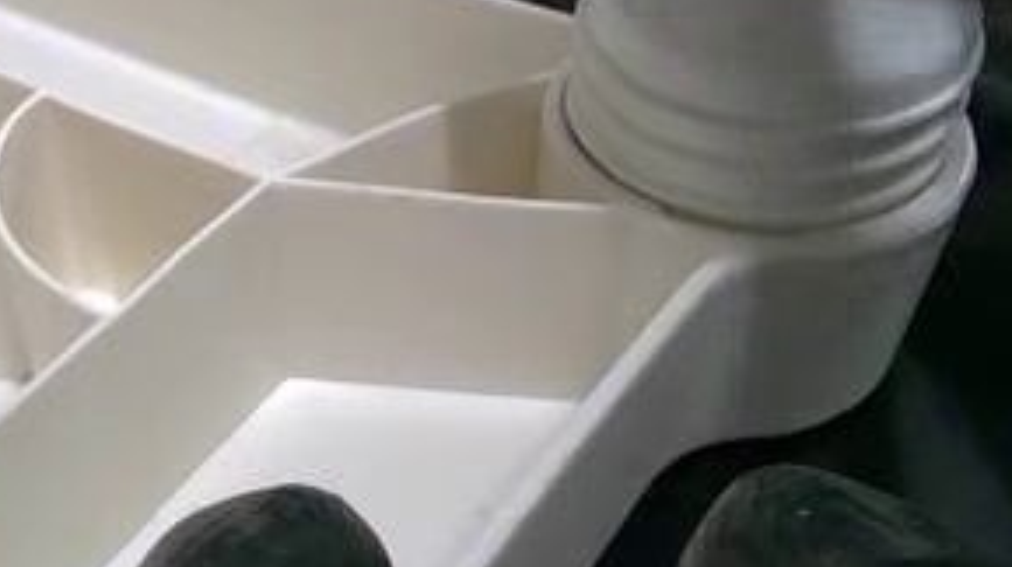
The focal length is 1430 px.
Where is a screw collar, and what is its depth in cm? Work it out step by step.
Pixel: (765, 99)
Opposite edges: (566, 64), (960, 128)
Span in pixels = √((960 − 566)² + (128 − 64)²) = 399 px
Actual span ≈ 4.3 cm
Distance = focal length × actual span / span in pixels = 1430 × 4.3 / 399 = 15.4 cm
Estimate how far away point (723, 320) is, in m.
0.157
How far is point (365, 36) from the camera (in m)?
0.197
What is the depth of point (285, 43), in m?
0.203
